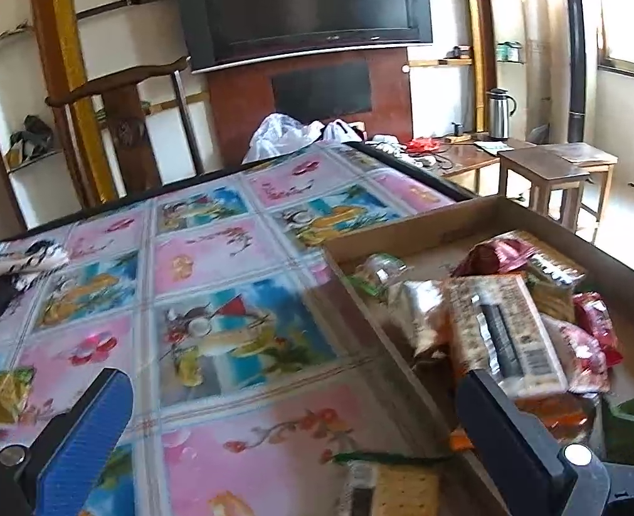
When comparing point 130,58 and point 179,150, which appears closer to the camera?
point 130,58

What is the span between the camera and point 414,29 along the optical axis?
65.93 inches

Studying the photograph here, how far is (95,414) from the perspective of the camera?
0.079 m

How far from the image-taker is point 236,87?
1535 millimetres

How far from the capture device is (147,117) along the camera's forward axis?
1441mm

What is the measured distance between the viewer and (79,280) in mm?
398

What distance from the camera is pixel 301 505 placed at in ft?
0.565

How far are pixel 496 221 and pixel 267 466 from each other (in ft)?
1.056

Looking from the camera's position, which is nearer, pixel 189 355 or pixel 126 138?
pixel 189 355

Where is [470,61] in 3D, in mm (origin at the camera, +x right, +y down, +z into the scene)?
(961, -1200, 2025)

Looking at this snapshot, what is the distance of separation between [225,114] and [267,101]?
201 millimetres

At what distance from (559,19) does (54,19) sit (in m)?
2.961

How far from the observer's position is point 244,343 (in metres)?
0.287

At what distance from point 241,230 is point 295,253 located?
9.6 centimetres

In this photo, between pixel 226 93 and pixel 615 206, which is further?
pixel 615 206

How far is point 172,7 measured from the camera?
1.269m

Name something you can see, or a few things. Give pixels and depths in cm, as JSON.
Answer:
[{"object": "tabletop", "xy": [197, 275], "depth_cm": 37.9}]

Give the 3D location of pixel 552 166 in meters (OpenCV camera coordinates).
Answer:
(0.974, -0.374, 1.342)
